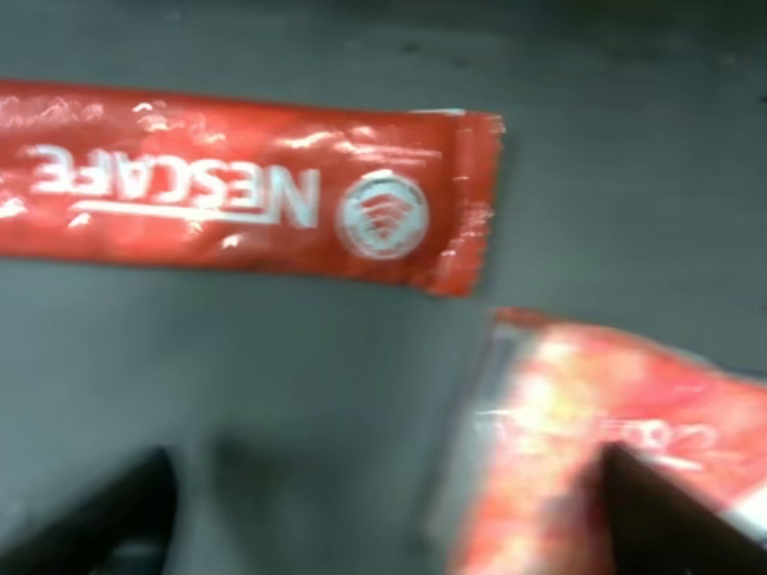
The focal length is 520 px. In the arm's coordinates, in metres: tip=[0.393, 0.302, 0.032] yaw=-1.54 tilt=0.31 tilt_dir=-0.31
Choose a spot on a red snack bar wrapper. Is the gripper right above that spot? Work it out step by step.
Red snack bar wrapper: at (40, 170)
Spot straight below the gripper: (382, 432)
Offset right in the image ≈ -0.061 m
Offset up in the image ≈ 0.054 m
Image right, in the arm's axes = (cos(yaw), sin(yaw)) = (cos(-1.54), sin(-1.54)) = (0.031, -1.000)
Image up, in the arm's axes = (-sin(yaw), cos(yaw)) = (1.000, 0.031)
Move = offset right * image right + offset up * image up = -0.061 * (0.031, -1.000) + 0.054 * (1.000, 0.031) = (0.052, 0.063) m
Target = tip + move = (0.393, 0.302) + (0.052, 0.063) = (0.445, 0.365) m
Distance to move = sqrt(0.052^2 + 0.063^2) = 0.082 m
Lined up (within 0.02 m)? 0.082 >= 0.02, so no
